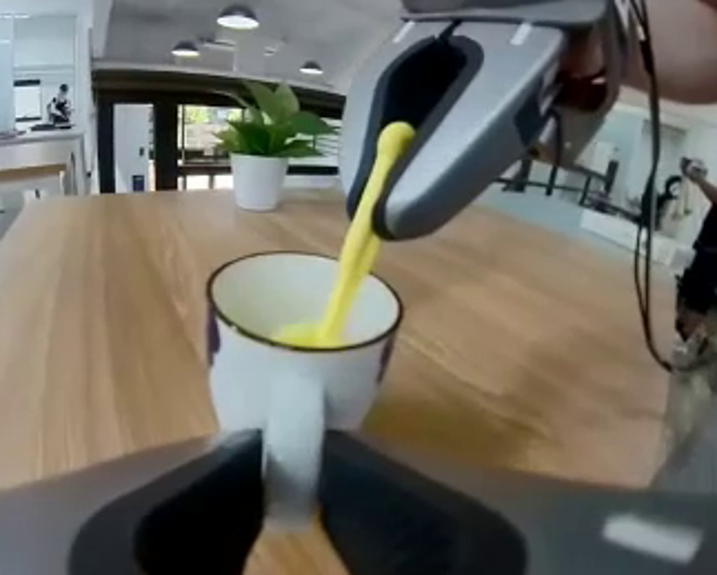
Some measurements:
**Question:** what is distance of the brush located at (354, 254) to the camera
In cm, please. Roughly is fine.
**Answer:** 13 centimetres

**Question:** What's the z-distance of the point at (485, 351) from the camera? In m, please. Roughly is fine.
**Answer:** 0.30 metres

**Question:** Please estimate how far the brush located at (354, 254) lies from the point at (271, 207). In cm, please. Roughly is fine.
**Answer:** 51 centimetres

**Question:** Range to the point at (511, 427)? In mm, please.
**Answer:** 219 millimetres

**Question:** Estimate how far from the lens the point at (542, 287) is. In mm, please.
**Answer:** 482 millimetres

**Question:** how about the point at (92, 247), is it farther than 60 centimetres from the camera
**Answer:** no

